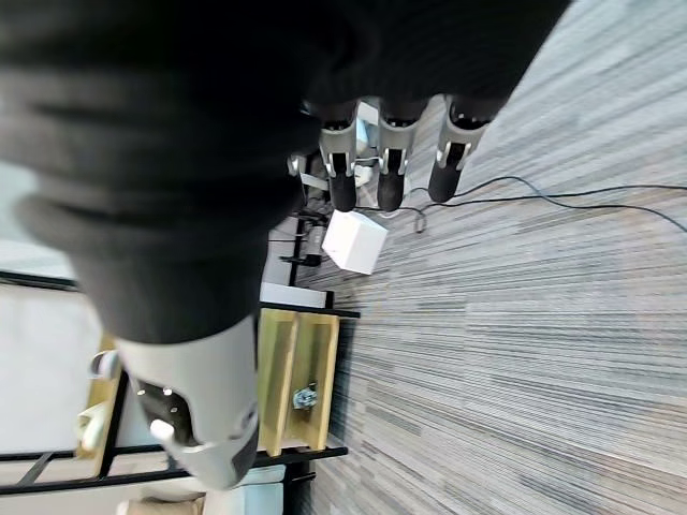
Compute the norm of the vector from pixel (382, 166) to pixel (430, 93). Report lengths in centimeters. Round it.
Best guess: 9 centimeters.

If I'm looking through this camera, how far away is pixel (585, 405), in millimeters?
Roughly 623 millimeters.

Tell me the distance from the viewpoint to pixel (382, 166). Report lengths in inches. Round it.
It's about 7 inches away.

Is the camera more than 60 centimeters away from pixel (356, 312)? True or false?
True

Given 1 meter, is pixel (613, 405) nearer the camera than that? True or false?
True

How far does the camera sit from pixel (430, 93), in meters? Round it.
Somewhere near 0.08 meters.

